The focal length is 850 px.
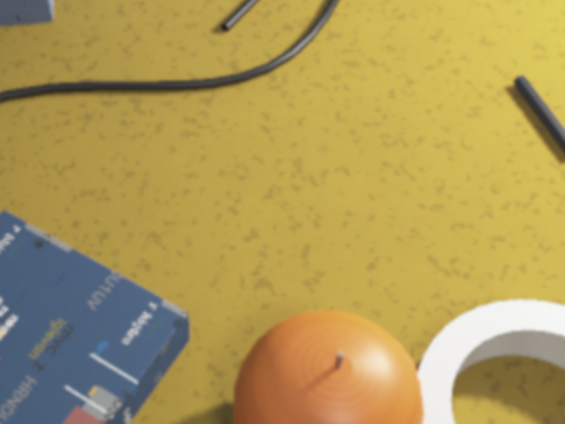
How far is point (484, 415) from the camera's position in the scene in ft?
1.22

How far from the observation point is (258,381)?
312 mm

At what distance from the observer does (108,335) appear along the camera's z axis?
0.35 metres

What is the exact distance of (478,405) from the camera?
0.38m

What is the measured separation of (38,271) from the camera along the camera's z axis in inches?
14.47

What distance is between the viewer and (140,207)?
425 mm

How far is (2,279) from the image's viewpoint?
36.4 centimetres
